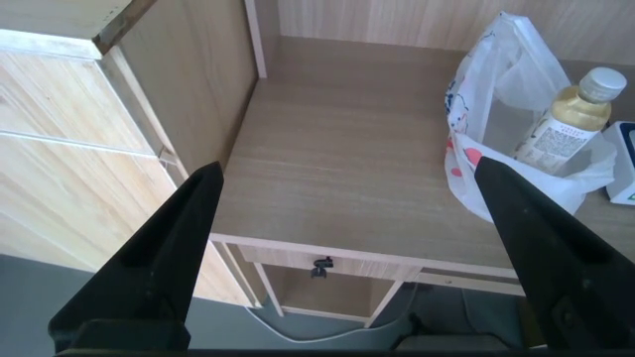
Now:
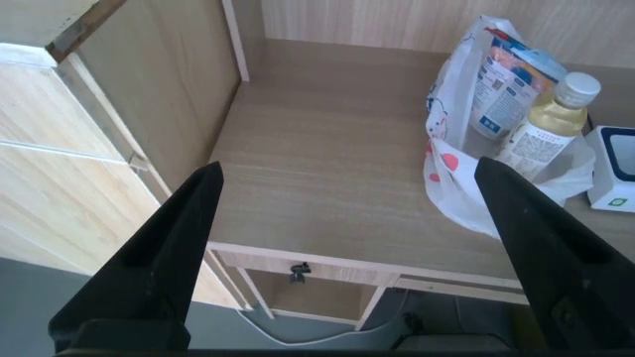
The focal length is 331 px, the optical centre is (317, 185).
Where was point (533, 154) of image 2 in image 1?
[555, 148]
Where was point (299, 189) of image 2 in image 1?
[321, 185]
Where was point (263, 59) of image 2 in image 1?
[279, 55]
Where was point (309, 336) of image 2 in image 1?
[318, 333]
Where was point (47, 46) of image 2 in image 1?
[93, 38]
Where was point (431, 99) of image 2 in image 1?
[450, 95]
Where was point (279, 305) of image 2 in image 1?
[290, 303]
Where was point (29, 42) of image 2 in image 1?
[75, 34]
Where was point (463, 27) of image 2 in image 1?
[480, 25]
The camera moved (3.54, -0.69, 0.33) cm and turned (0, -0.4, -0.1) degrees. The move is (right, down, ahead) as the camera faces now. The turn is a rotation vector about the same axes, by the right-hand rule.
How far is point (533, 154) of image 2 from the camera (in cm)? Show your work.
Same point in image 1: (555, 148)
Lens distortion: small
Without the rotation = (555, 148) rotated by (0, 0.4, 0.1) degrees = (559, 148)
Disparity in x = 559 - 533 = 26 px
Pixels from centre = 559 - 317 = 242 px
Depth = (focal length * move right - pixels from centre * move ahead) / disparity = (331 * 3.54 - 242 * 0.33) / 26 = (1171.74 - 79.86) / 26 = 1091.88 / 26 = 42.0 cm
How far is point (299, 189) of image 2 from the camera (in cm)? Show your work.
Same point in image 1: (321, 185)
Lens distortion: small
Without the rotation = (321, 185) rotated by (0, 0.4, 0.1) degrees = (323, 185)
Disparity in x = 323 - 299 = 24 px
Pixels from centre = 323 - 317 = 6 px
Depth = (focal length * move right - pixels from centre * move ahead) / disparity = (331 * 3.54 - 6 * 0.33) / 24 = (1171.74 - 1.98) / 24 = 1169.76 / 24 = 48.7 cm
